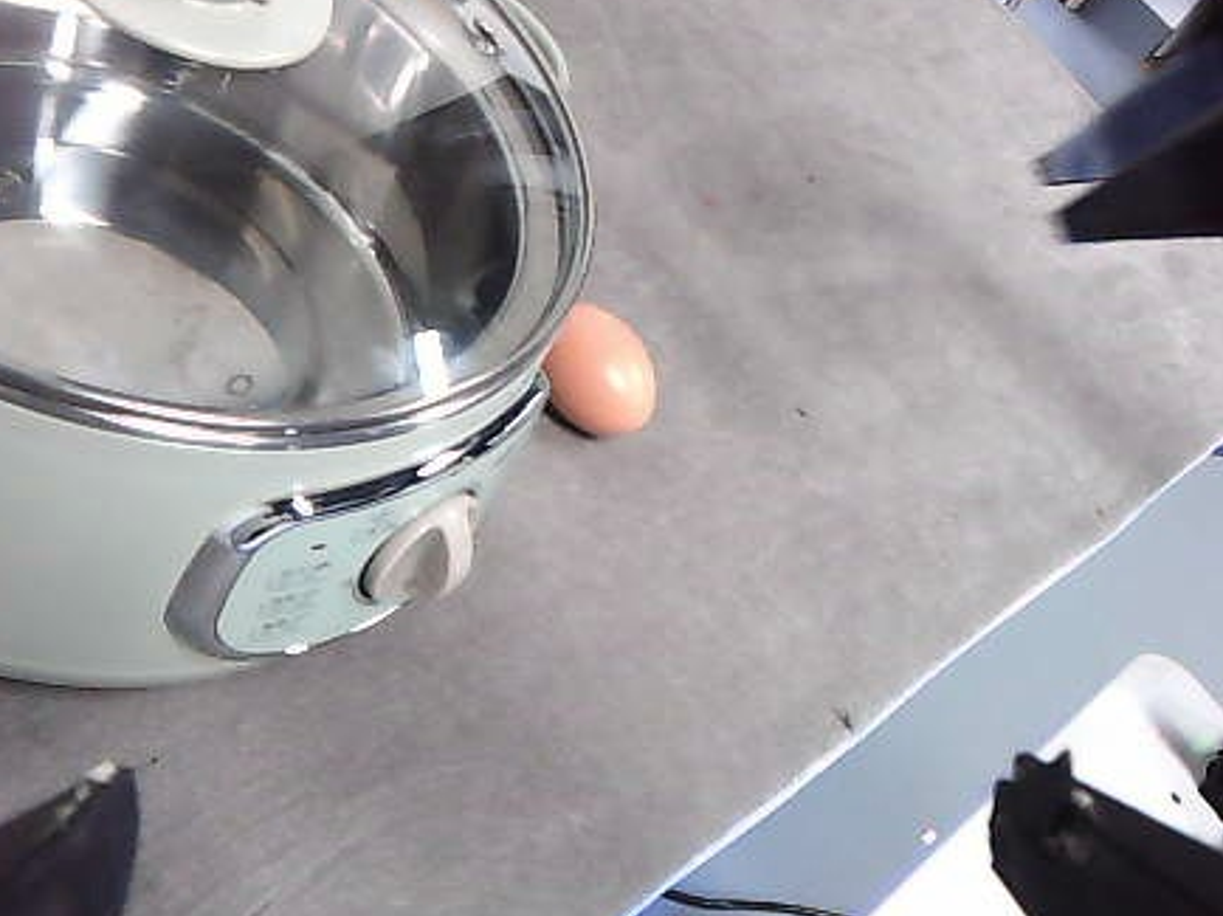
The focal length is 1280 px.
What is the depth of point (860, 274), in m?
0.69
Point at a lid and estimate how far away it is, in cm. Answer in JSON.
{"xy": [131, 150], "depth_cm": 43.8}
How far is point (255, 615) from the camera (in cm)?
33.4
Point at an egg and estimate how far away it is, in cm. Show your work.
Location: (607, 370)
Edge pixels: (576, 427), (630, 329)
Span in the image = sqrt((630 - 576)**2 + (427 - 329)**2) = 112 px
Real span ~ 4.7 cm
Depth = focal length * real span / span in the image = 1280 * 4.7 / 112 = 53.7 cm
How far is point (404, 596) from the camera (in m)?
0.36
